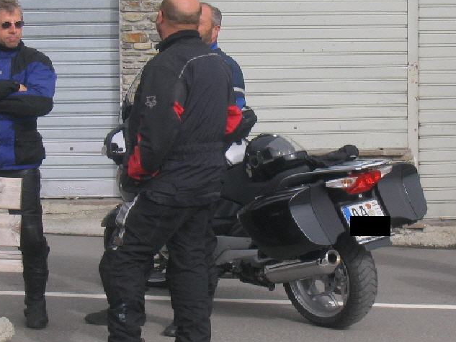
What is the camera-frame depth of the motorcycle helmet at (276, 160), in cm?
589.8
